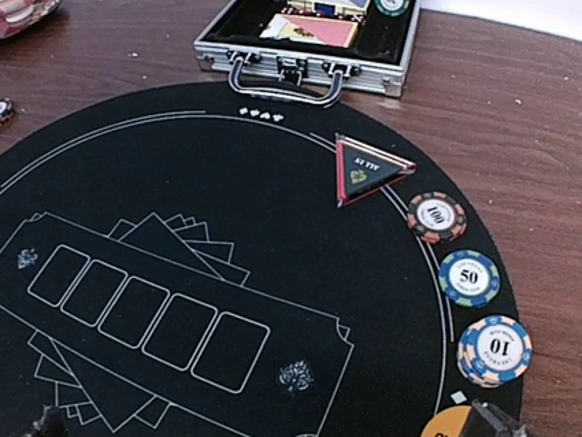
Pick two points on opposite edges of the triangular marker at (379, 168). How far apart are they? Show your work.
Actual size ≈ 5.9 cm
Edge pixels: (337, 170), (415, 168)
Apparent size = √((415 - 337)² + (170 - 168)²) = 78 px
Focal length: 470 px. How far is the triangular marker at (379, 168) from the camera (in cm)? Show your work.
Distance from the camera = focal length × actual size / apparent size = 470 × 5.9 / 78 = 35.6 cm
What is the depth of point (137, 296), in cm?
29.5
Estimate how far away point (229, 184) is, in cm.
35.2
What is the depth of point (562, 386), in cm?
22.0
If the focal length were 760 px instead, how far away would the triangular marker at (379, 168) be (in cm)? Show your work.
Distance from the camera = focal length × actual size / apparent size = 760 × 5.9 / 78 = 57.5 cm
